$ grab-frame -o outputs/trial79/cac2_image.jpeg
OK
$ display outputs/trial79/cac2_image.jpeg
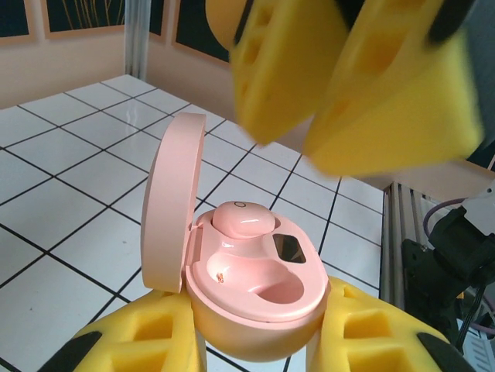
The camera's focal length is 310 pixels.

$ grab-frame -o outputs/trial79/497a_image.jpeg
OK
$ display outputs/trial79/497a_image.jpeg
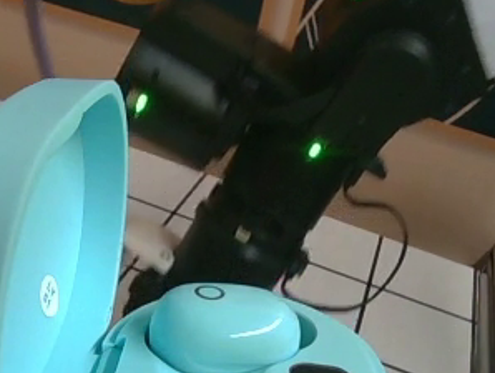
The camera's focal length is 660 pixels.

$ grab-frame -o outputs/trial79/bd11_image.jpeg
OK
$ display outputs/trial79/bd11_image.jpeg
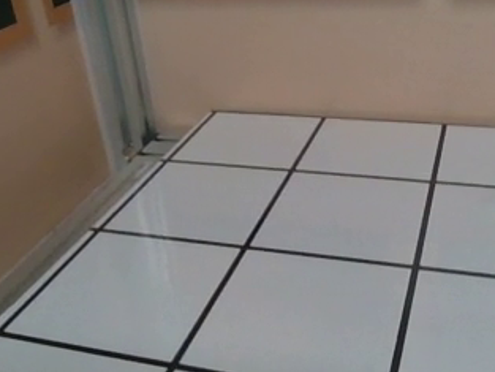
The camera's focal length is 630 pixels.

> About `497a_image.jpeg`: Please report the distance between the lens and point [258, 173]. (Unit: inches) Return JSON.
{"answer_in": 12.8}
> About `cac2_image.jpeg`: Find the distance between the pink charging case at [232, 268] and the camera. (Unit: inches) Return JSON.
{"answer_in": 3.3}
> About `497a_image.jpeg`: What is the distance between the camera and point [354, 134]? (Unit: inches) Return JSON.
{"answer_in": 11.6}
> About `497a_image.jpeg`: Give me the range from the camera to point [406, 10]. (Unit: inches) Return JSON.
{"answer_in": 10.9}
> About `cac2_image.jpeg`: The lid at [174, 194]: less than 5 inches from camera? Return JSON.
{"answer": true}
